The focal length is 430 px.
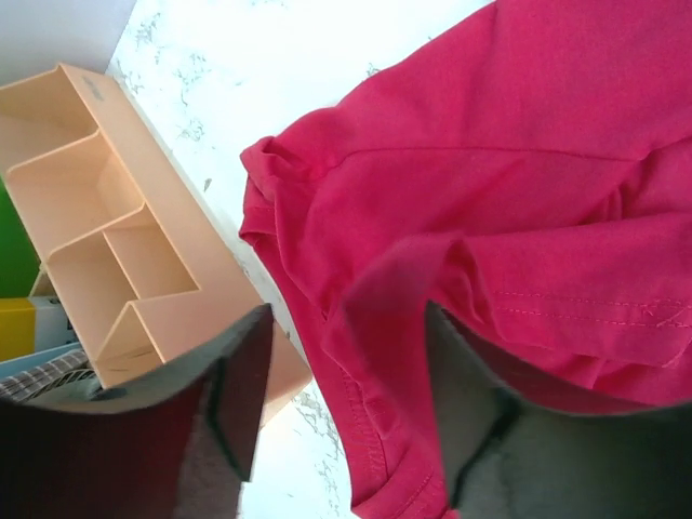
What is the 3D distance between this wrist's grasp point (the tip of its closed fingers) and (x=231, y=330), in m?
0.046

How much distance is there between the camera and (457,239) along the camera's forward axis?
189mm

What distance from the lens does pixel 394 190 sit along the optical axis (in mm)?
218

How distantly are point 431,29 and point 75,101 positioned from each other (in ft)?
1.023

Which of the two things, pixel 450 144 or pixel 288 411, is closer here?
pixel 450 144

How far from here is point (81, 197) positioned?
33.0 centimetres

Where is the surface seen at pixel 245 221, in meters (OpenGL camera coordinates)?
(-0.066, 0.025, -0.264)

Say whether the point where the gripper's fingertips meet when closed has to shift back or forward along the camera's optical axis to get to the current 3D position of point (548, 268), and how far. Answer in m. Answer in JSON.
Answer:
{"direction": "forward", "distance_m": 0.022}

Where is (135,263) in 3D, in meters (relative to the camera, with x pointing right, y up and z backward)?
(-0.145, -0.001, -0.283)

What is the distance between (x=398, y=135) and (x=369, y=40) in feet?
0.222

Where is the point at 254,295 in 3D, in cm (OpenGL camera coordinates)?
(-6.8, -2.4, -29.4)

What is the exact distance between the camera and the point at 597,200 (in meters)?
0.169

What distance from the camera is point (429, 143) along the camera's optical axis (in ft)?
0.675

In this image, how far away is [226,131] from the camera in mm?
303

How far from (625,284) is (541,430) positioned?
12.5 centimetres

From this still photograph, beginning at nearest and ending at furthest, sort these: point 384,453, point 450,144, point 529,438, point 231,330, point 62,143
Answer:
point 529,438 < point 231,330 < point 450,144 < point 384,453 < point 62,143

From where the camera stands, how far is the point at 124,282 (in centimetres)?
30.0

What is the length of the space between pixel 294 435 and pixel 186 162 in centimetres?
21.9

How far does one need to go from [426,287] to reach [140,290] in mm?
188

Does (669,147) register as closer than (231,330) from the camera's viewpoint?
No

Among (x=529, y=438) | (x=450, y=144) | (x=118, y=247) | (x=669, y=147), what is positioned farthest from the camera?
(x=118, y=247)

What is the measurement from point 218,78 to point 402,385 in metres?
0.248

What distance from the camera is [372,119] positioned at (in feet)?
0.714

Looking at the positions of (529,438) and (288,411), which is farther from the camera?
(288,411)

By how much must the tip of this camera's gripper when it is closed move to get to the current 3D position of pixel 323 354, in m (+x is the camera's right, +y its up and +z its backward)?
(-0.016, -0.039, -0.113)

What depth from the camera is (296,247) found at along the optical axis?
0.241m

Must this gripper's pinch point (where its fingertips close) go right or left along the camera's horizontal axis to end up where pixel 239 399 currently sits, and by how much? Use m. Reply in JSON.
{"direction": "left", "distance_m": 0.027}
